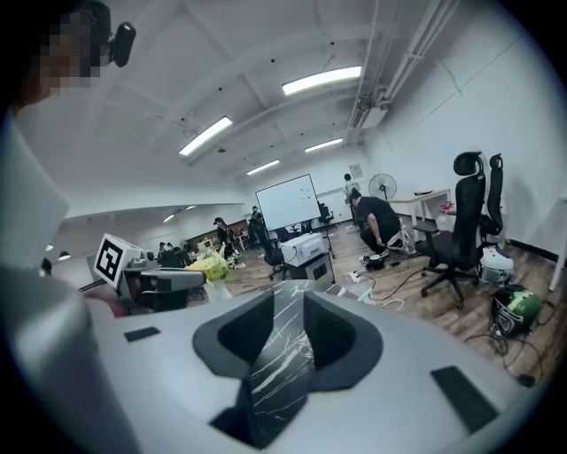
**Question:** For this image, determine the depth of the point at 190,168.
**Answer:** The point at 190,168 sits about 3459 millimeters away.

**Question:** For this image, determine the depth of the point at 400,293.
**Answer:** The point at 400,293 sits about 1059 millimeters away.

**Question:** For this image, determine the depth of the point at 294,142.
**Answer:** The point at 294,142 sits about 4230 millimeters away.

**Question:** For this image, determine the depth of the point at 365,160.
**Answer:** The point at 365,160 sits about 4628 millimeters away.

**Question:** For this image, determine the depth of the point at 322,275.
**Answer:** The point at 322,275 sits about 1543 millimeters away.

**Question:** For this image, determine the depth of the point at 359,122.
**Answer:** The point at 359,122 sits about 2898 millimeters away.

